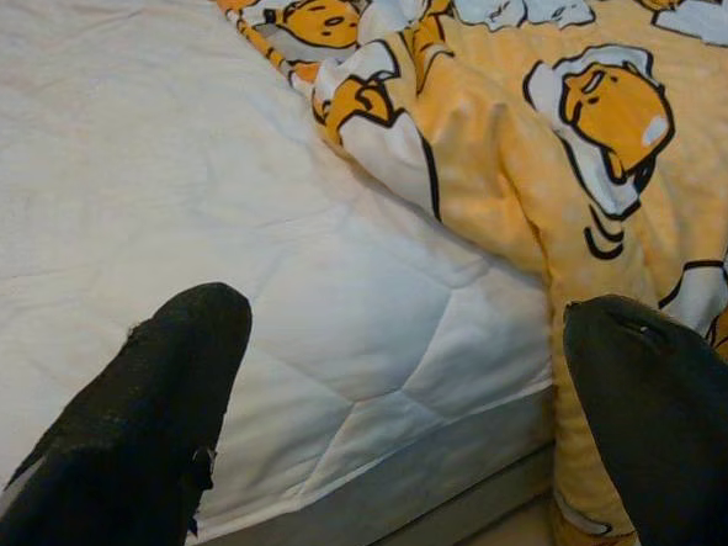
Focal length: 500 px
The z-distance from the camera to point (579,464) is 470mm.
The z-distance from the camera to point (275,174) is 436mm.
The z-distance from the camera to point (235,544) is 396mm.
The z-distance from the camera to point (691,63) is 498mm.
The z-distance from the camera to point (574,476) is 490mm.
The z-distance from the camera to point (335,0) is 624mm.
